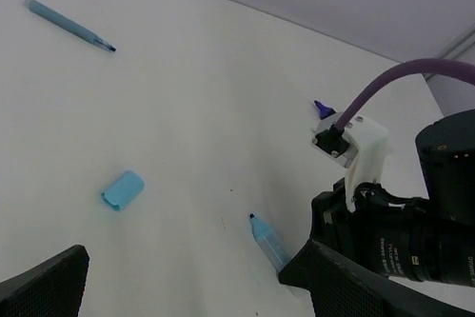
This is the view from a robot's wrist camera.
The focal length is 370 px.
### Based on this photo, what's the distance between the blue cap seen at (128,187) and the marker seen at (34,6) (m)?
0.24 m

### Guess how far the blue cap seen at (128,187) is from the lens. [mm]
349 mm

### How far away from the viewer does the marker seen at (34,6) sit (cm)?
41 cm

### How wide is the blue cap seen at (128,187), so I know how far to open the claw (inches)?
1 in

